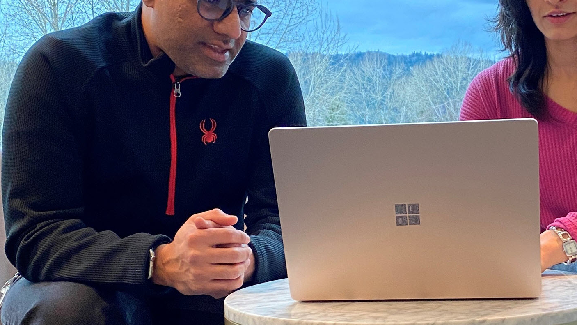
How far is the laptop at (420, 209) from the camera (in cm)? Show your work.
Opposite edges: (278, 214), (539, 204)
Physical size ~ 36.0 cm
Size in the image = sqrt((539 - 278)**2 + (214 - 204)**2) = 261 px
Focal length ~ 750 px
Depth = focal length * physical size / size in the image = 750 * 36.0 / 261 = 103.4 cm
